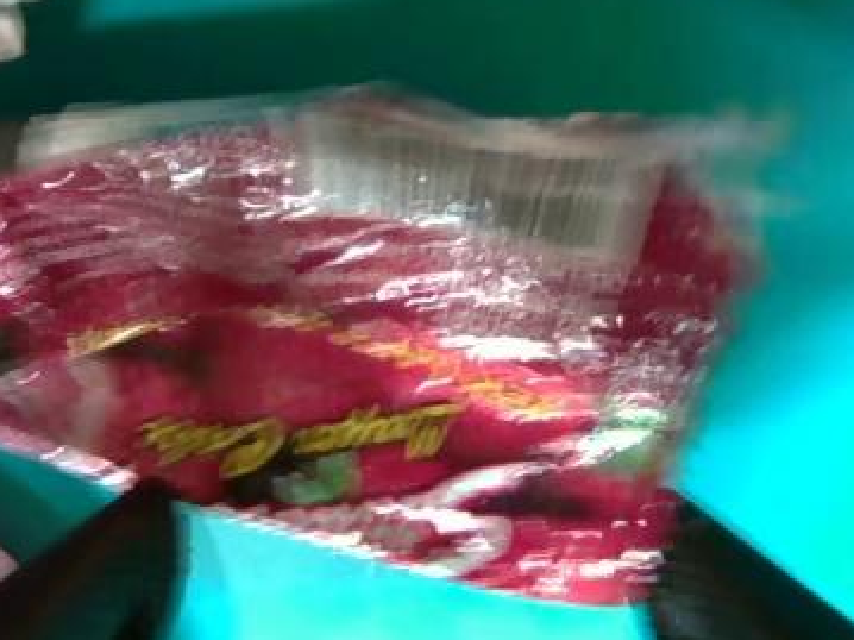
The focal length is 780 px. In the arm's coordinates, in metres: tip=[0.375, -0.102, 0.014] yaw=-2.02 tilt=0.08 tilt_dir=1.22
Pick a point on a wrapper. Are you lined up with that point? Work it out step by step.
Wrapper: pixel (348, 308)
Where the gripper would land: (403, 521)
Gap right in the picture ≈ -0.006 m
Gap up in the picture ≈ 0.033 m
Picture right, in the arm's axes = (cos(yaw), sin(yaw)) = (cos(-2.02), sin(-2.02)) = (-0.434, -0.901)
Picture up, in the arm's axes = (-sin(yaw), cos(yaw)) = (0.901, -0.434)
Move = gap right · picture right + gap up · picture up = -0.006 · (-0.434, -0.901) + 0.033 · (0.901, -0.434) = (0.032, -0.009) m
Goal = tip + move = (0.375, -0.102) + (0.032, -0.009) = (0.407, -0.111) m
Length of the move = √(0.032² + (-0.009)²) = 0.033 m
Lined up (within 0.02 m)? 0.033 ≥ 0.02, so no
